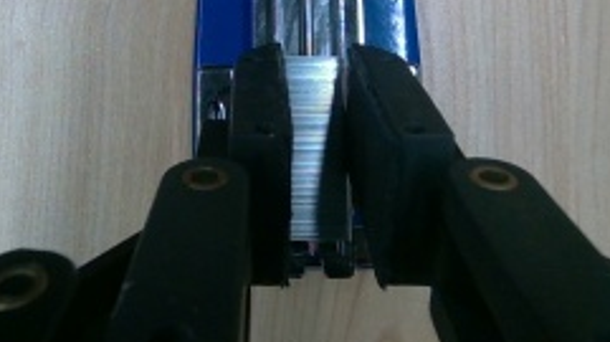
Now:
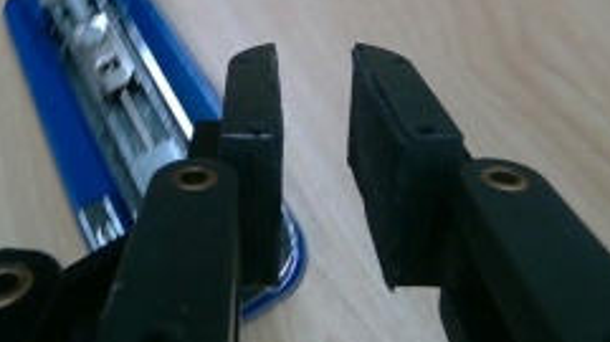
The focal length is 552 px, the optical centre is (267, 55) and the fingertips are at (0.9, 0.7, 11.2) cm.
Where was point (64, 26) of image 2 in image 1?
out of view
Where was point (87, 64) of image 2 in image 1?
out of view
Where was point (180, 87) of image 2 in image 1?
out of view
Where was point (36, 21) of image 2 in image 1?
out of view
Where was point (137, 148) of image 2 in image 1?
[294, 39]
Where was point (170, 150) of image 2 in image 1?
[324, 63]
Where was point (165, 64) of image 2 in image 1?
out of view
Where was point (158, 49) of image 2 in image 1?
out of view
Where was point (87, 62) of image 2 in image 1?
out of view
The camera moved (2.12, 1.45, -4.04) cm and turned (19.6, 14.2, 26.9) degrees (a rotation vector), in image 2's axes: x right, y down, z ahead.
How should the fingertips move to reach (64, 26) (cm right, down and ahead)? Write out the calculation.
In image 1: out of view, so can't triangulate
Depth by eye ≈ 17.0 cm
Right of the camera = (x - centre x) * depth / focal length = (64 - 267) * 17.0 / 552 = -6.3 cm
Down from the camera = (y - centre y) * depth / focal length = (26 - 55) * 17.0 / 552 = -0.9 cm
From the fingertips = (right, down, depth) - fingertips = (-6.3, -0.9, 17.0) - (0.9, 0.7, 11.2) = (-7.2, -1.6, 5.8) cm
Between the fingers? no
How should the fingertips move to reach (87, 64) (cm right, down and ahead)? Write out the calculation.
In image 1: out of view, so can't triangulate
Depth by eye ≈ 16.3 cm
Right of the camera = (x - centre x) * depth / focal length = (87 - 267) * 16.3 / 552 = -5.3 cm
Down from the camera = (y - centre y) * depth / focal length = (64 - 55) * 16.3 / 552 = 0.3 cm
From the fingertips = (right, down, depth) - fingertips = (-5.3, 0.3, 16.3) - (0.9, 0.7, 11.2) = (-6.2, -0.4, 5.1) cm
Between the fingers? no
